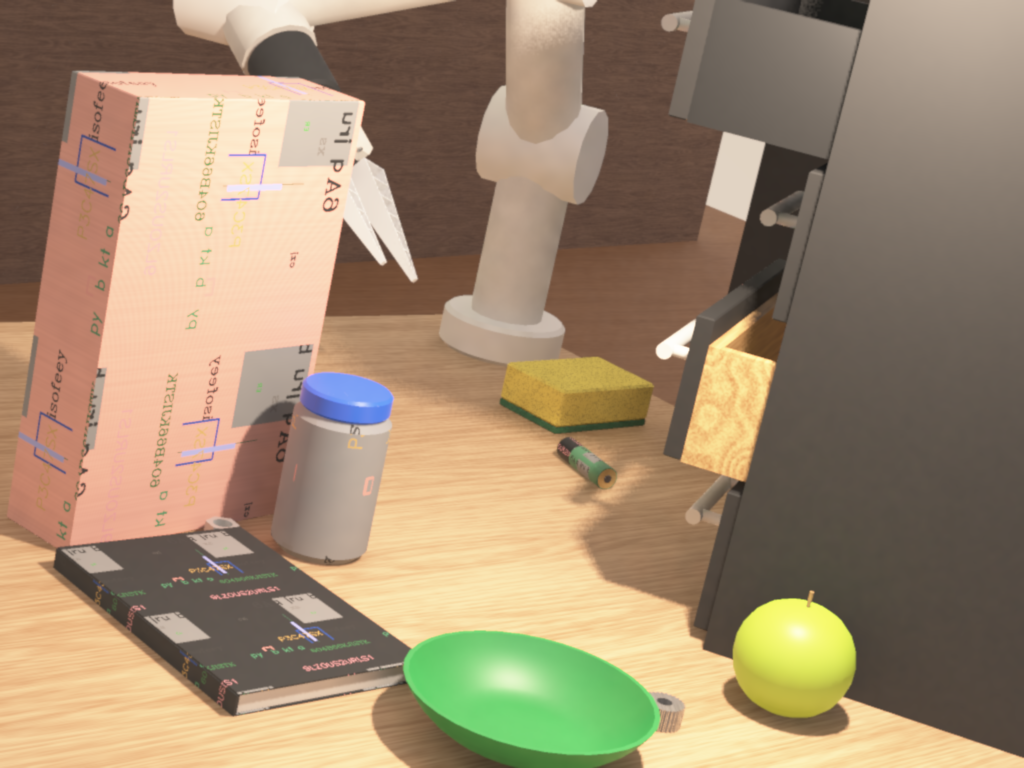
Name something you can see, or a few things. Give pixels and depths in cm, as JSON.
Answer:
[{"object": "bowl", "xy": [529, 699], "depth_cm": 116.5}, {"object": "box", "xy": [178, 300], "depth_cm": 122.9}]

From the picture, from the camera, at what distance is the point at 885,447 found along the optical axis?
1.232m

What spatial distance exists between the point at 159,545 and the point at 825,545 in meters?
0.413

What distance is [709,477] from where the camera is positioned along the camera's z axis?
164.1cm

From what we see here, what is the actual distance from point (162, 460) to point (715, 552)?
1.171 feet

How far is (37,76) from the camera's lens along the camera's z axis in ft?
15.261

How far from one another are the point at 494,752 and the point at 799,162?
120.6 centimetres

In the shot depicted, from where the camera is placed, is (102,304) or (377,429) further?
(377,429)

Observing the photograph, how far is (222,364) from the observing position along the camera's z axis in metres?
1.278

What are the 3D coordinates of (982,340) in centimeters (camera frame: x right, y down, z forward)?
(28.0, -2.6, 119.9)

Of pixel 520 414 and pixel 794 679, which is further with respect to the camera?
pixel 520 414

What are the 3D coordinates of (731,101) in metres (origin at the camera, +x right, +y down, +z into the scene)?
(0.134, -0.173, 1.233)

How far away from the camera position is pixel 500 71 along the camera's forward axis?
19.286ft

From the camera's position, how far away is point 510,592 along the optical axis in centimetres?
132.4

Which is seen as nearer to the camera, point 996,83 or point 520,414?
point 996,83

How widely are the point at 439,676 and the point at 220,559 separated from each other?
0.179m

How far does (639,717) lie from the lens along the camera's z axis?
113.2 cm

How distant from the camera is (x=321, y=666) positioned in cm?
113.0
